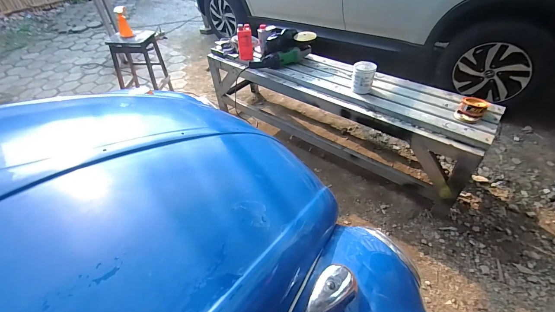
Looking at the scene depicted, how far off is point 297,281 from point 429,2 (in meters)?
1.988

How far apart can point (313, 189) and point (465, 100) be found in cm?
96.4

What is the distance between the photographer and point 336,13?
218.4 centimetres

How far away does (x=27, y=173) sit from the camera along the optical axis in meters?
0.562

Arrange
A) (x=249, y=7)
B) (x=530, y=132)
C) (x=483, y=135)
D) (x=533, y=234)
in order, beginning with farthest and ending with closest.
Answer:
1. (x=249, y=7)
2. (x=530, y=132)
3. (x=533, y=234)
4. (x=483, y=135)

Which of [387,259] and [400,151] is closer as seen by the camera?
[387,259]

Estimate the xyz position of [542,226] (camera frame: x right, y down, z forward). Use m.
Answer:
(1.358, 0.360, 1.415)

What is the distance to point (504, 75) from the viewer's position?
1.729 metres

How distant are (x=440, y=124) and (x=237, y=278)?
1.150 m

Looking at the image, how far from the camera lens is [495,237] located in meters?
1.350

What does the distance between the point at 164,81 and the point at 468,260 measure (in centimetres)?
230.7

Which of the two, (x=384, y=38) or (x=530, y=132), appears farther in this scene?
(x=384, y=38)

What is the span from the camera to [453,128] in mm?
1200

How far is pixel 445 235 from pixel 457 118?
0.595m

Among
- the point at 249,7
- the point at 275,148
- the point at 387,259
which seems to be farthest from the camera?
the point at 249,7

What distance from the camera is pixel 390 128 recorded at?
1348 millimetres

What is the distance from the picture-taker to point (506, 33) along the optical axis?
1617 mm

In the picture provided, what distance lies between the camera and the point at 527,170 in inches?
63.56

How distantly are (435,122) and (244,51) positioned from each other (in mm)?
1128

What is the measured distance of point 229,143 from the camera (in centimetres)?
78.9

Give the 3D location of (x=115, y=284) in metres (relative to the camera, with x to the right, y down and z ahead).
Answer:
(-0.244, 0.194, 0.415)

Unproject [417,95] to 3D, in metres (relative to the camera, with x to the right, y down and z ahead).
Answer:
(0.701, -0.303, 1.378)

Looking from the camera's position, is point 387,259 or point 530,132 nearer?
point 387,259
